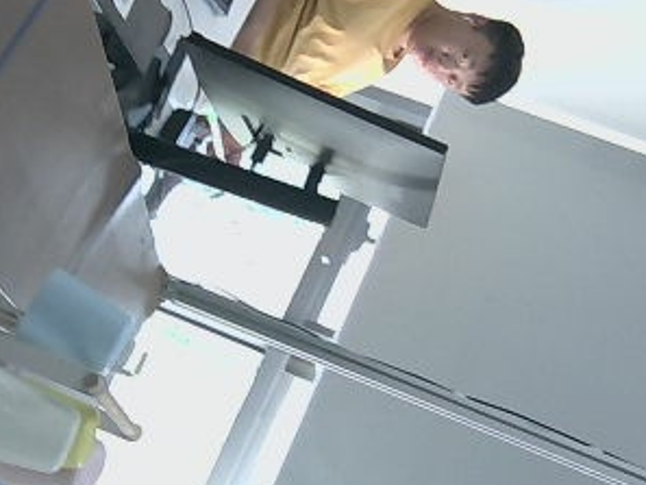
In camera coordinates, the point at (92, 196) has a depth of 1.11 metres.
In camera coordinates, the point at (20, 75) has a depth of 0.85 metres.
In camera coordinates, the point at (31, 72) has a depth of 0.86 metres.
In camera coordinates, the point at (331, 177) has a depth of 1.41 metres.
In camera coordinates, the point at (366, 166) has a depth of 1.27 metres.
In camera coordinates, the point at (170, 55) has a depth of 1.37 metres.
